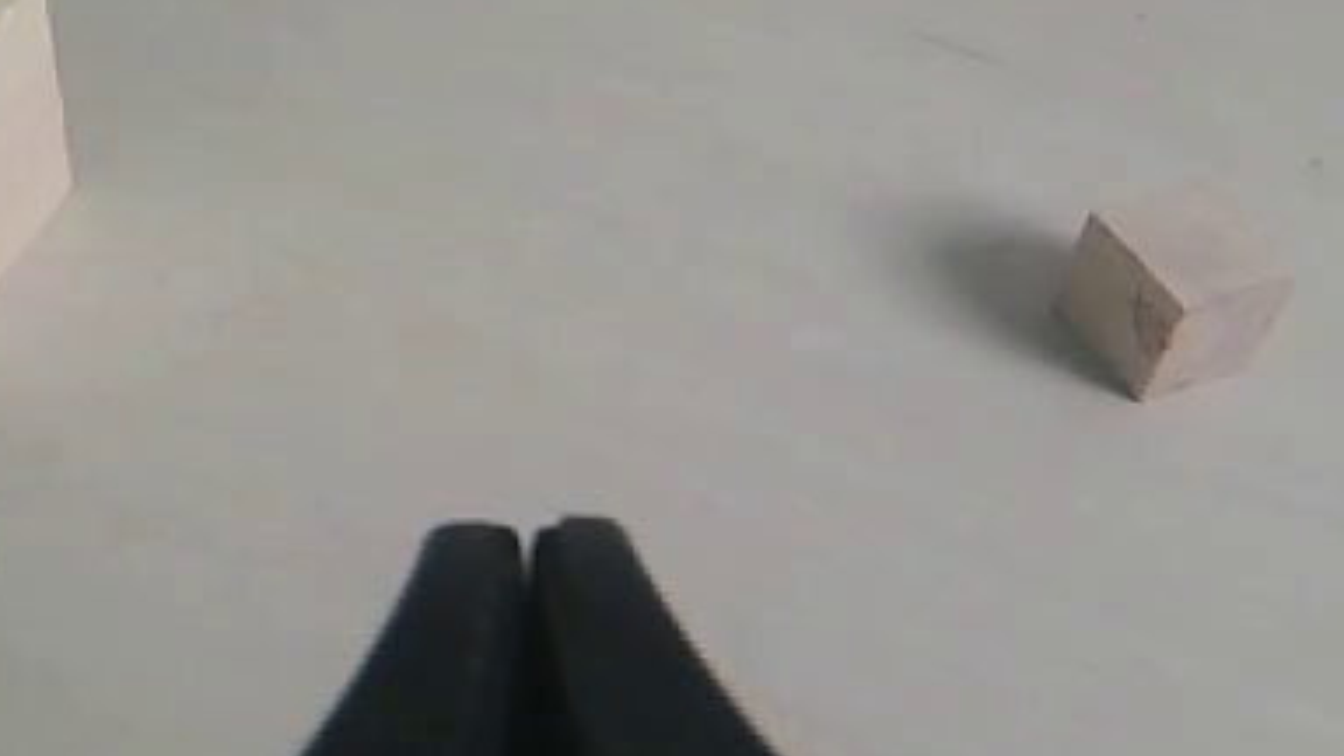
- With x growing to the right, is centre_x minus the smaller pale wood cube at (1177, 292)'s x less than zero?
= yes
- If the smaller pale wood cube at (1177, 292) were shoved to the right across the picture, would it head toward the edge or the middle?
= the edge
